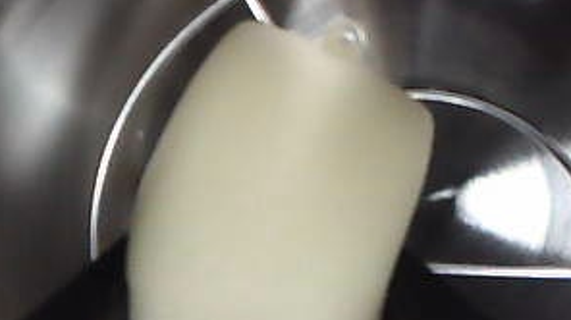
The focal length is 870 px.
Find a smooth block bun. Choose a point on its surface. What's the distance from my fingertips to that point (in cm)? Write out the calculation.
Where the fingertips would meet: at (257, 261), depth ~ 12.3 cm
Smooth block bun: at (274, 259), depth ~ 9.6 cm
Ahead = object depth - fingertip depth = 9.6 - 12.3 = -2.7 cm
Right of the fingertips ~ 0.2 cm
Down from the fingertips ~ -0.7 cm
Distance = sqrt(ahead**2 + right**2 + down**2) = sqrt((-2.7)**2 + 0.2**2 + (-0.7)**2) = 2.8 cm
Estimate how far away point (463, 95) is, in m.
0.156
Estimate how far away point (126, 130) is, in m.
0.156
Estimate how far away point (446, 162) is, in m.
0.160
